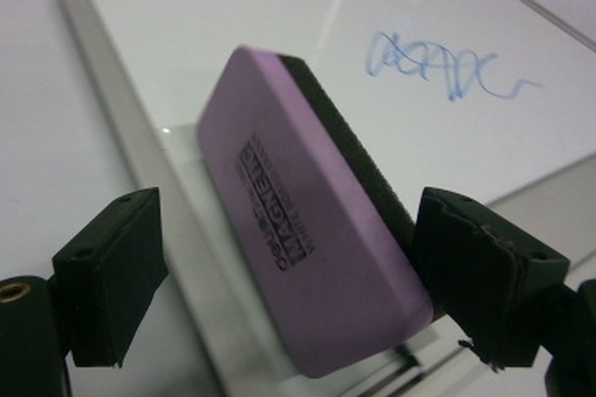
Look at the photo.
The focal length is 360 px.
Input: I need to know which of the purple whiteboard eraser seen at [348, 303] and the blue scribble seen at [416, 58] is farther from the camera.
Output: blue scribble
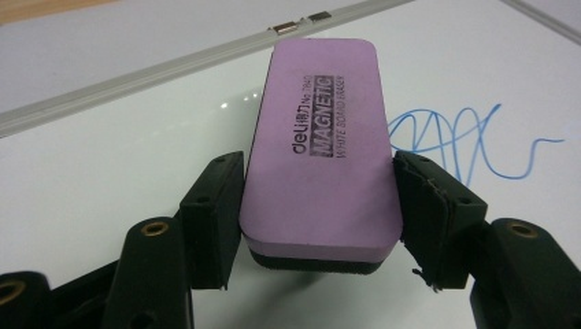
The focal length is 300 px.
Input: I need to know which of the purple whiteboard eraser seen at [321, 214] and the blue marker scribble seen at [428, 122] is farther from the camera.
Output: blue marker scribble
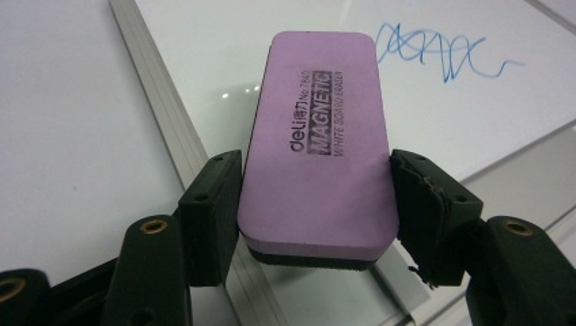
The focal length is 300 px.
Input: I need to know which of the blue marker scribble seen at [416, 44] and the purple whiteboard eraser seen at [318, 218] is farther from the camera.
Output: blue marker scribble
